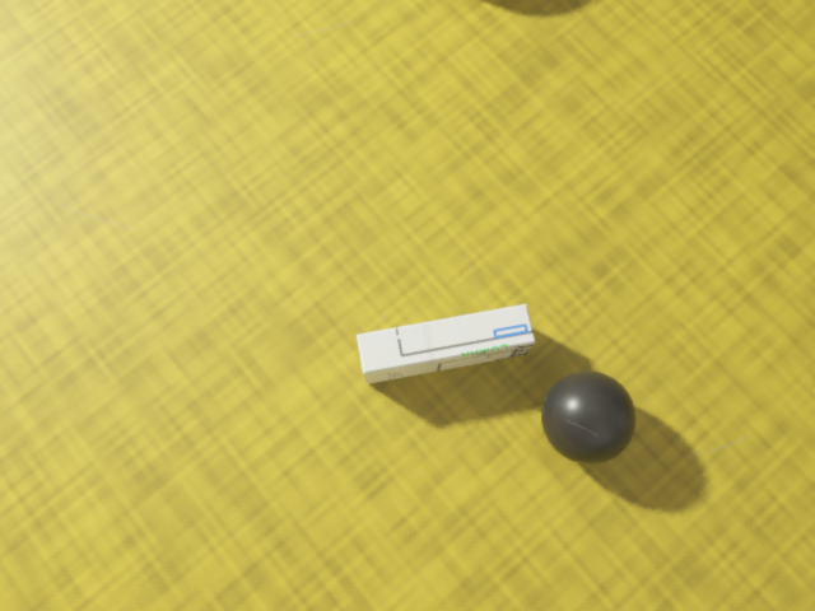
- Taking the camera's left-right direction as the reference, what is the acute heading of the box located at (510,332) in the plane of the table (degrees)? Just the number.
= 10
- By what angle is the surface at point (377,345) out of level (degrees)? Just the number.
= 0
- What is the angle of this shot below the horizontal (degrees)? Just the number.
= 76
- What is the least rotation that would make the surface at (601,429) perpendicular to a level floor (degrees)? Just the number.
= 69
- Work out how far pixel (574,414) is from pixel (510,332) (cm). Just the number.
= 4.4
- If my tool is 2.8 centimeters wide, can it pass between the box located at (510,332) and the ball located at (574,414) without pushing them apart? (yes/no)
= no
